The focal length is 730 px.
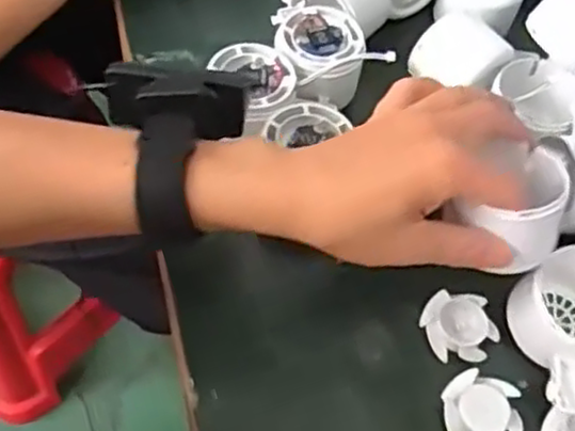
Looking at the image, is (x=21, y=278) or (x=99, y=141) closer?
(x=99, y=141)

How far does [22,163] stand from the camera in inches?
12.81

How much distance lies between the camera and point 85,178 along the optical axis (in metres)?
0.329

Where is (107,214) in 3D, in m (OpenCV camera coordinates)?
(-0.083, 0.000, 0.337)

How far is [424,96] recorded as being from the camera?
0.375 metres

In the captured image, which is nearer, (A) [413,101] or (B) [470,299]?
(A) [413,101]

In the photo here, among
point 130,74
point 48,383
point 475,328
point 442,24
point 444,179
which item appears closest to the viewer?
point 444,179

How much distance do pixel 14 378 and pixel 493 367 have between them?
0.789m

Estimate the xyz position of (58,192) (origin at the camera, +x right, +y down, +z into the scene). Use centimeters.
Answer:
(-10.4, -1.0, 33.0)

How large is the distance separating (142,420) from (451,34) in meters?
0.793

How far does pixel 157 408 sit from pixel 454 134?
862 millimetres

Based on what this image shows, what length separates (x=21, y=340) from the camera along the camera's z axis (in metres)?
0.968

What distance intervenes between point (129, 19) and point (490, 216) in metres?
0.331

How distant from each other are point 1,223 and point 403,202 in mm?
181

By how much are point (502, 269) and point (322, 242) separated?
0.329ft

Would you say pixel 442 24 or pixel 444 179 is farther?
pixel 442 24

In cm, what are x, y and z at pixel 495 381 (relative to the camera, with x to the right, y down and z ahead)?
(11.2, 8.9, 40.2)

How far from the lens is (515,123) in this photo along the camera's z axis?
0.376 meters

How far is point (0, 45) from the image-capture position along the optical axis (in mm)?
485

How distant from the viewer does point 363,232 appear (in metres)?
0.333

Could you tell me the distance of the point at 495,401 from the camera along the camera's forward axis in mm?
393

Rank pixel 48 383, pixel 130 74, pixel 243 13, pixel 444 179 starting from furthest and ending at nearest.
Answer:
1. pixel 48 383
2. pixel 243 13
3. pixel 130 74
4. pixel 444 179

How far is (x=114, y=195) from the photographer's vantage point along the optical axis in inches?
13.02
